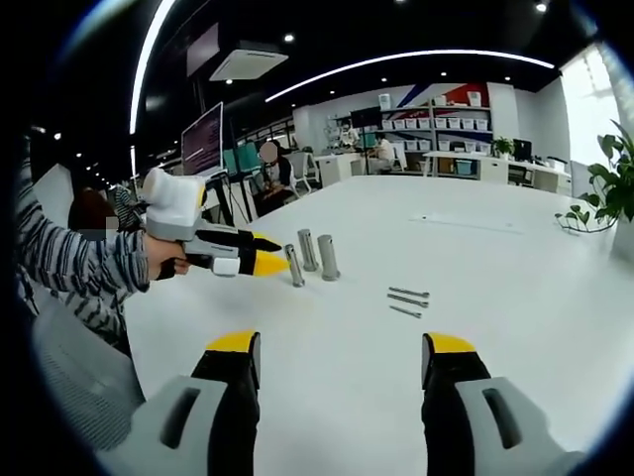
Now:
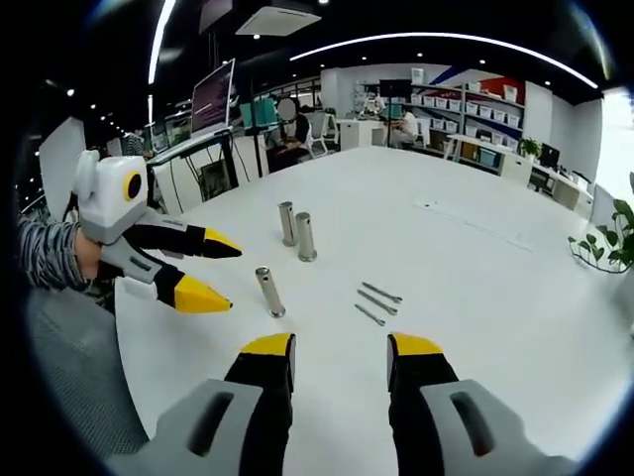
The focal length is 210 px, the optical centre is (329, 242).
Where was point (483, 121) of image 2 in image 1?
[454, 132]
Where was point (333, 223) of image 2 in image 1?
[345, 246]
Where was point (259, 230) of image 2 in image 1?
hidden
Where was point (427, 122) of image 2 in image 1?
[401, 145]
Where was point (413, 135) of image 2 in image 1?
[390, 160]
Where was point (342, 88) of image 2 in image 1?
[315, 126]
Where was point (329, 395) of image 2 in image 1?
[393, 387]
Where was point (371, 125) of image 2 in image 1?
[349, 158]
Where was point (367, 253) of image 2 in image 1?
[384, 264]
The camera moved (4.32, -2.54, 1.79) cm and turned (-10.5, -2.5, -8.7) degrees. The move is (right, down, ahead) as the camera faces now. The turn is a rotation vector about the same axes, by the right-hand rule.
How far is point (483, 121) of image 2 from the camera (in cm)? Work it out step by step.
Match in image 1: (454, 132)
Lens distortion: too large to triangulate
Depth by eye ≈ 303.8 cm
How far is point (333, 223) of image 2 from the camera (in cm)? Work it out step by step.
Match in image 1: (345, 246)
Lens distortion: small
With the camera's turn undone = (345, 246) rotated by (10.5, 2.5, 8.7) degrees = (357, 210)
Parallax in x = 357 - 333 = 24 px
Pixels from centre = 357 - 329 = 28 px
Depth = (focal length * move right - pixels from centre * move ahead) / parallax = (210 * 4.32 - 28 * 1.79) / 24 = (907.2 - 50.12) / 24 = 857.08 / 24 = 35.7 cm
